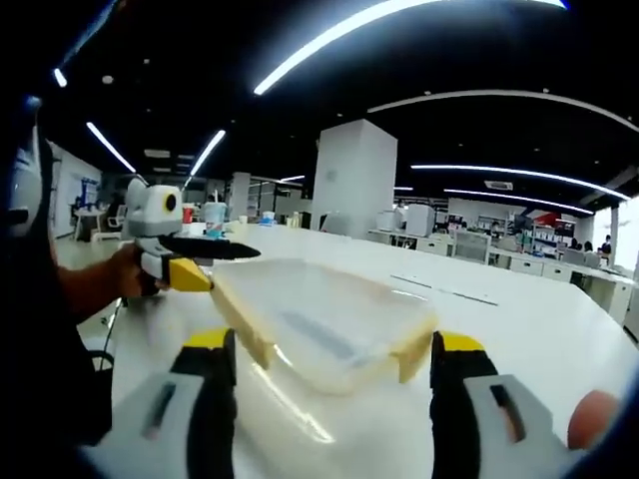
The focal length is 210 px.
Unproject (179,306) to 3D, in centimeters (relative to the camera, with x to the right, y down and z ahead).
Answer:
(-21.4, 9.1, 23.1)

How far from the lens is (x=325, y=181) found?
357.2 centimetres

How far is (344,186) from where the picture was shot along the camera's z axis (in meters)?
3.279

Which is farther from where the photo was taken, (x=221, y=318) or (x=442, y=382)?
(x=221, y=318)

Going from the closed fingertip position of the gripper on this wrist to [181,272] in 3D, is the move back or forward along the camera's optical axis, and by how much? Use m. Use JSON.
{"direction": "forward", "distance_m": 0.026}

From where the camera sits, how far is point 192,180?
5.038m

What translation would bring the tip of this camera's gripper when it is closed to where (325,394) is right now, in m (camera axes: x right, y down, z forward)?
(-0.015, 0.068, 0.011)

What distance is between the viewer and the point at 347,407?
0.125m

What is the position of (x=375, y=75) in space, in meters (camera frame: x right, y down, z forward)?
(0.577, -2.138, 2.009)

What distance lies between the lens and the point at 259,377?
14.7 cm

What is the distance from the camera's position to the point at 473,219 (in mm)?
5217

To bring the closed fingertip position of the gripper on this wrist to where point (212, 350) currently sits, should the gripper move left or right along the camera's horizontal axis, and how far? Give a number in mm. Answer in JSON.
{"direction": "left", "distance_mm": 65}

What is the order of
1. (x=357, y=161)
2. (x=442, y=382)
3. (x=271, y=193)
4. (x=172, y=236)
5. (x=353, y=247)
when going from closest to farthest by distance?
(x=442, y=382), (x=172, y=236), (x=353, y=247), (x=357, y=161), (x=271, y=193)

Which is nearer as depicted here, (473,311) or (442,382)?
(442,382)

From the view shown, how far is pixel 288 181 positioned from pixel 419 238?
3917mm

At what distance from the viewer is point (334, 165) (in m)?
3.421

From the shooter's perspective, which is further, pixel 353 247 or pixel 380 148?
pixel 380 148

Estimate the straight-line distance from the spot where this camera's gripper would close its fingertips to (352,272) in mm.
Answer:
423

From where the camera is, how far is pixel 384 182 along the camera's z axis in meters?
3.508

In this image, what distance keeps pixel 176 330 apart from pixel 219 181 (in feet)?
20.450

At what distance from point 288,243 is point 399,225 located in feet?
7.659

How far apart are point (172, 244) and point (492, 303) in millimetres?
594

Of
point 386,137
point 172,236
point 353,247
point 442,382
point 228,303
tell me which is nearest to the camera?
point 442,382

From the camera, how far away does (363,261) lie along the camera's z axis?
2.269 feet

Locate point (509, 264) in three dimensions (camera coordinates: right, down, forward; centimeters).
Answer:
(193.2, 23.9, 165.1)

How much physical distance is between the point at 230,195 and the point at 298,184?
79.99 inches

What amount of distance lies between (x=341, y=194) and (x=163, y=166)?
5.548 meters
